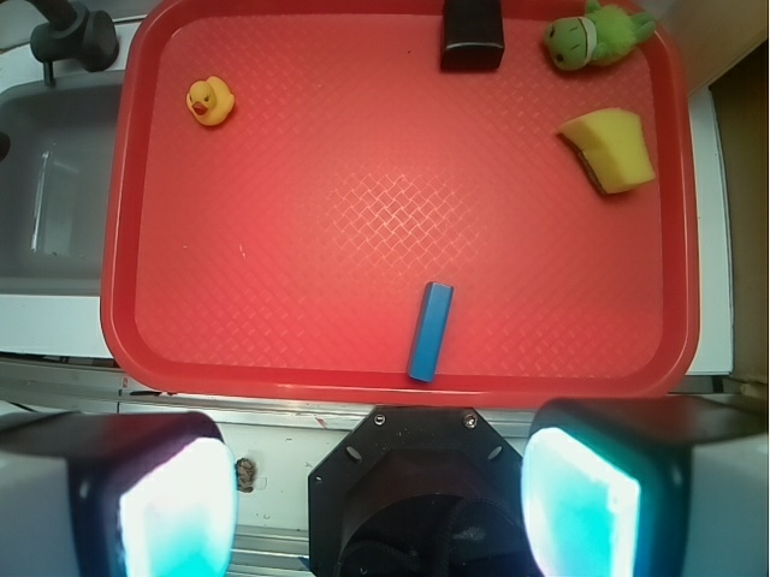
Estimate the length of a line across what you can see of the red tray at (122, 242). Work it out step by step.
True span: about 41.2 cm
Opposite edges: (110, 204), (693, 204)
Apparent span = 693 - 110 = 583 px
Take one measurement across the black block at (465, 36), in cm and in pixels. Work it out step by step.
True span: about 4.1 cm
Opposite edges: (443, 36), (503, 36)
Apparent span = 503 - 443 = 60 px
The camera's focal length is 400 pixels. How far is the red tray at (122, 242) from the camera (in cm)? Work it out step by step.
Depth = focal length * true span / apparent span = 400 * 41.2 / 583 = 28.3 cm
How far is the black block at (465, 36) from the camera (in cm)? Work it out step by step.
Depth = focal length * true span / apparent span = 400 * 4.1 / 60 = 27.3 cm
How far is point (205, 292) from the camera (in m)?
0.285
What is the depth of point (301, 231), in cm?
28.3
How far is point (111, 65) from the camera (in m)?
0.305
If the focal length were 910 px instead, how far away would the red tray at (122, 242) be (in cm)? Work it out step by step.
Depth = focal length * true span / apparent span = 910 * 41.2 / 583 = 64.3 cm
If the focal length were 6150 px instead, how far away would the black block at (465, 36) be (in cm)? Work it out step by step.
Depth = focal length * true span / apparent span = 6150 * 4.1 / 60 = 420.2 cm
